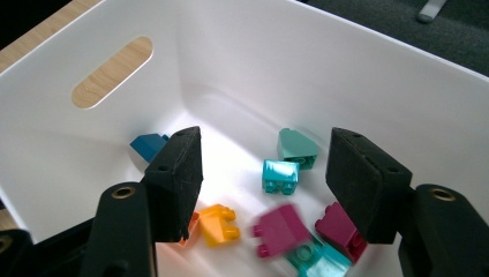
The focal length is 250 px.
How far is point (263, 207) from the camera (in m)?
0.24
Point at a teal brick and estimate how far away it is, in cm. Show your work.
Pixel: (279, 176)
Edges: (262, 175), (297, 178)
Apparent size = √((297 − 262)² + (178 − 175)²) = 35 px
Physical size ≈ 3.1 cm
Depth = focal length × physical size ÷ apparent size = 250 × 3.1 ÷ 35 = 22.1 cm
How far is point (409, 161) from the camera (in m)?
0.18
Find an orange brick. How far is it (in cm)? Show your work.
Pixel: (220, 225)
Edges: (213, 206), (222, 243)
Apparent size = √((222 − 213)² + (243 − 206)²) = 38 px
Physical size ≈ 3.1 cm
Depth = focal length × physical size ÷ apparent size = 250 × 3.1 ÷ 38 = 20.4 cm
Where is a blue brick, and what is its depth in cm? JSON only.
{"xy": [149, 146], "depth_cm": 24.9}
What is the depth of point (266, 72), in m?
0.22
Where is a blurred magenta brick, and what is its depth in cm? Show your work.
Pixel: (279, 229)
Edges: (260, 239), (301, 220)
Apparent size = √((301 − 260)² + (239 − 220)²) = 45 px
Physical size ≈ 3.6 cm
Depth = focal length × physical size ÷ apparent size = 250 × 3.6 ÷ 45 = 20.0 cm
